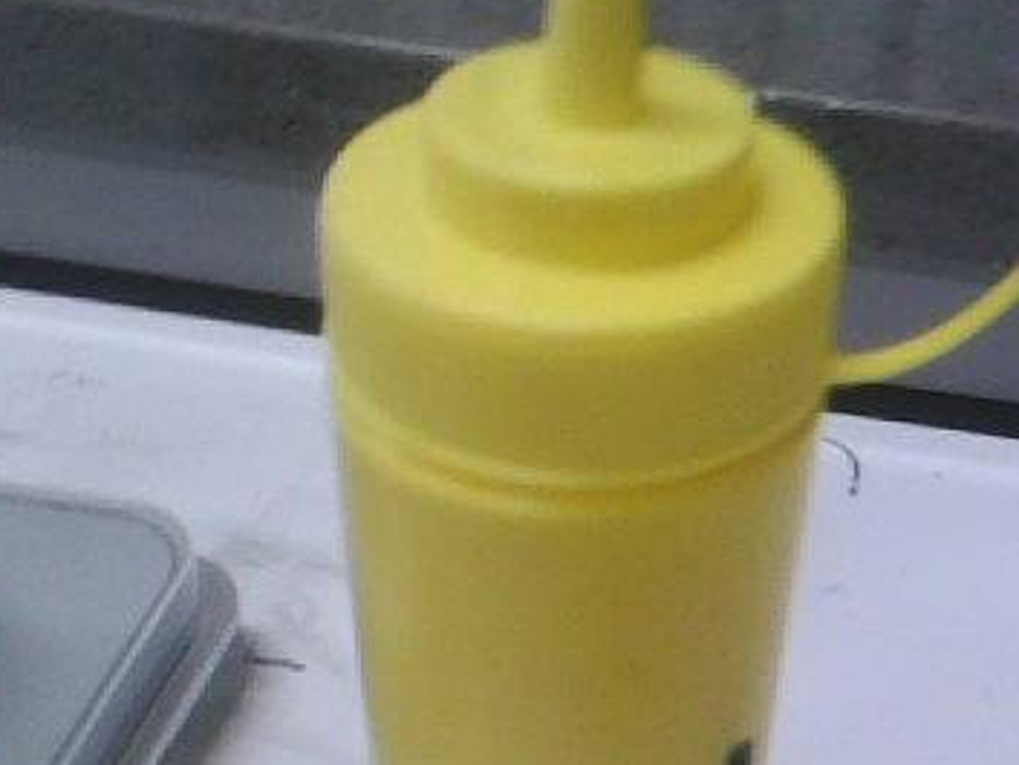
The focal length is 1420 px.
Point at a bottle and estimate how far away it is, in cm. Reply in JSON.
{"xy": [587, 258], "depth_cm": 14.8}
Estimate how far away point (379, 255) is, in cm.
15.3
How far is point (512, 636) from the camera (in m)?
0.169
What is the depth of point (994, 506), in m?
0.395
